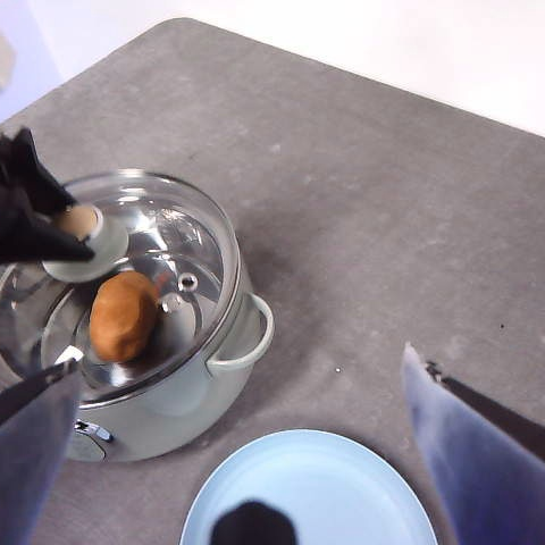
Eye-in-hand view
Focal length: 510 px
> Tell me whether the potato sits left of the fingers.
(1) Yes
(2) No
1
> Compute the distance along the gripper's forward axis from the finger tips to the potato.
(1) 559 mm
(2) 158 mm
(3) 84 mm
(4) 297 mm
4
